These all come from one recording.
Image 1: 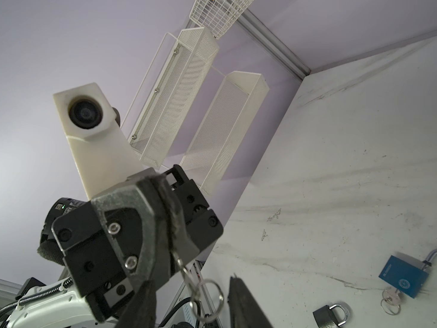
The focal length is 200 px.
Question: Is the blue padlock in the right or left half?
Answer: right

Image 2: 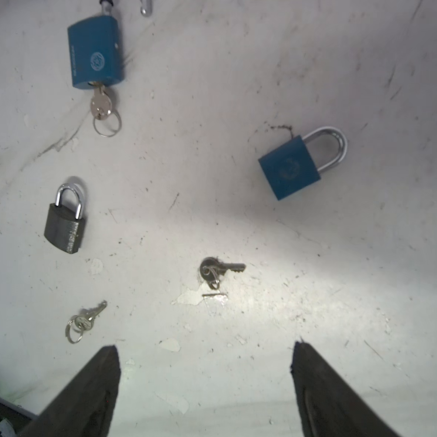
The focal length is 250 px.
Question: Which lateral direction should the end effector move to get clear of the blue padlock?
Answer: right

